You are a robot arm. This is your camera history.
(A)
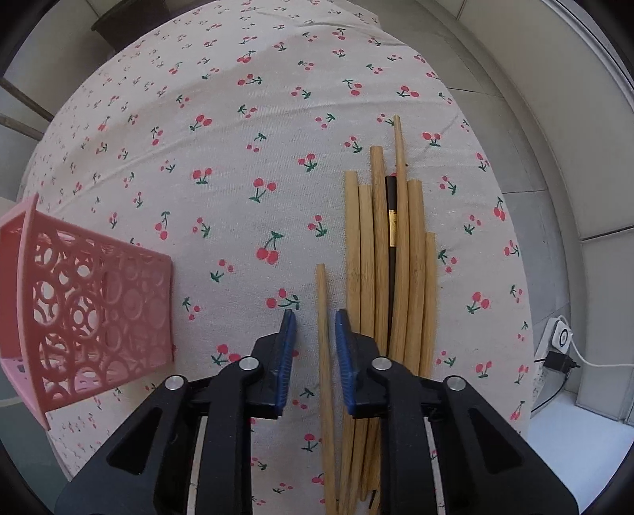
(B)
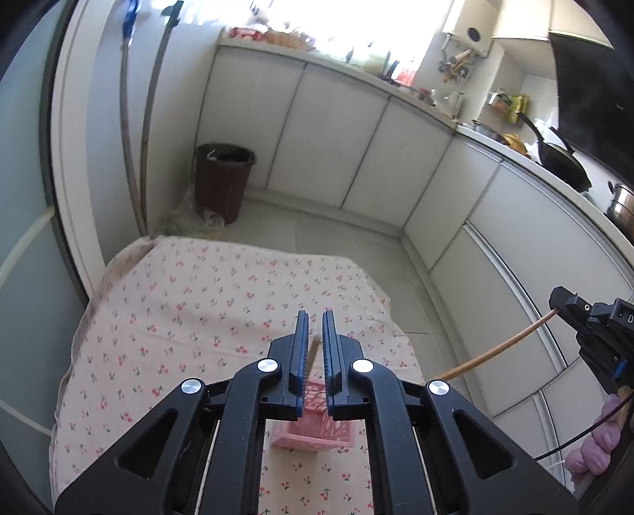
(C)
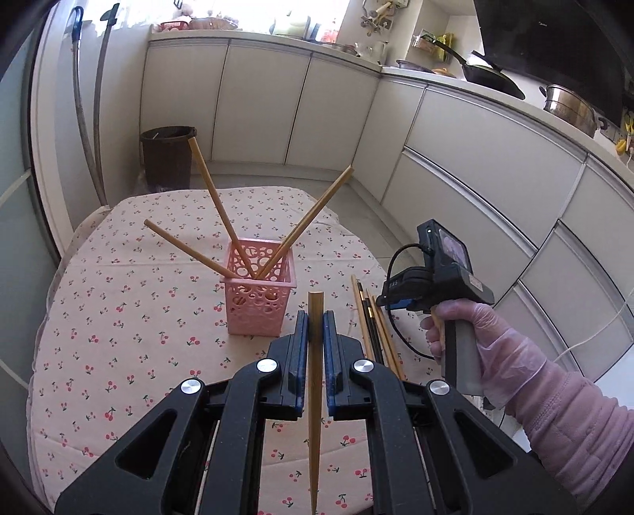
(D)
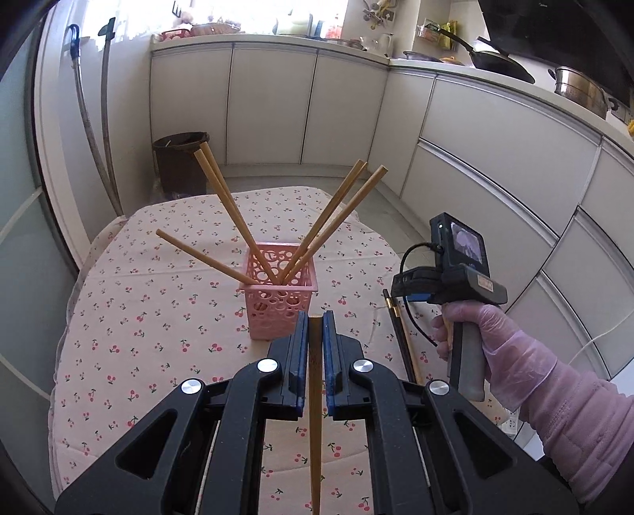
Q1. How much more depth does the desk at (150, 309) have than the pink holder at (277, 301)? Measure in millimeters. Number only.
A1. 44

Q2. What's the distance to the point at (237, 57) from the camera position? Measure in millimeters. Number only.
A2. 774

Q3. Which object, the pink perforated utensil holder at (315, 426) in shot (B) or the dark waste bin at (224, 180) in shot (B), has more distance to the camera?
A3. dark waste bin

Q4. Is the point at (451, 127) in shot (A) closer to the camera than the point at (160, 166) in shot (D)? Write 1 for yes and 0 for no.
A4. 1

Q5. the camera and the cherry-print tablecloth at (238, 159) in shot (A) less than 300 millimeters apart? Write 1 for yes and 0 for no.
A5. 1

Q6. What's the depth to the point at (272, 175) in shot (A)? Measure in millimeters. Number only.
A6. 133

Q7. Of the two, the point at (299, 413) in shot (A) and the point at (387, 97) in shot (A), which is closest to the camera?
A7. point at (299, 413) in shot (A)

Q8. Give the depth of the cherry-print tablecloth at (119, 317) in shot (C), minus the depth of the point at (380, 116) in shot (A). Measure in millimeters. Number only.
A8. 106

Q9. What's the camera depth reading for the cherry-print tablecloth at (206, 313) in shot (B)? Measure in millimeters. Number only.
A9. 364

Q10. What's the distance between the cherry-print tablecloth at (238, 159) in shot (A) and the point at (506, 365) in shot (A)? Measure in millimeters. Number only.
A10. 220

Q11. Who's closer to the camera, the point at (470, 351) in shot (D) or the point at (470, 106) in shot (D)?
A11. point at (470, 351) in shot (D)

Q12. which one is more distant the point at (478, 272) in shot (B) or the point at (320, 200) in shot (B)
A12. point at (320, 200) in shot (B)

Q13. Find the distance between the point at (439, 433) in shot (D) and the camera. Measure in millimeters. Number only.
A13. 47

